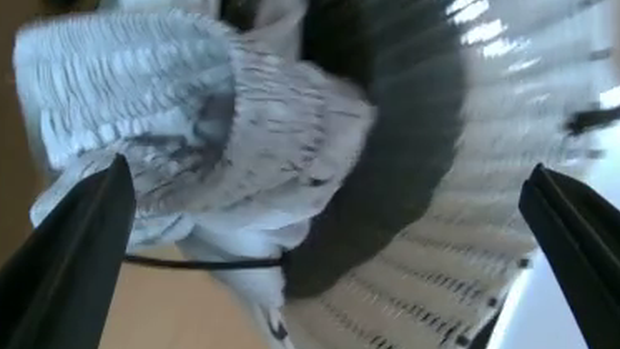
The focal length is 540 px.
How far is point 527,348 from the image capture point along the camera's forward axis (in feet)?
2.72

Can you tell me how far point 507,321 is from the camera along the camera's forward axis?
881 millimetres

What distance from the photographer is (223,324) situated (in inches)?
28.29

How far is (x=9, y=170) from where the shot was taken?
0.60 m

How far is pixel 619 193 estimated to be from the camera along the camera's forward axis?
863mm

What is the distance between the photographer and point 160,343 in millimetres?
679

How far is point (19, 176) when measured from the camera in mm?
602

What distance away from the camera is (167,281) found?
681 mm

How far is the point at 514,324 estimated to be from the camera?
2.842 feet
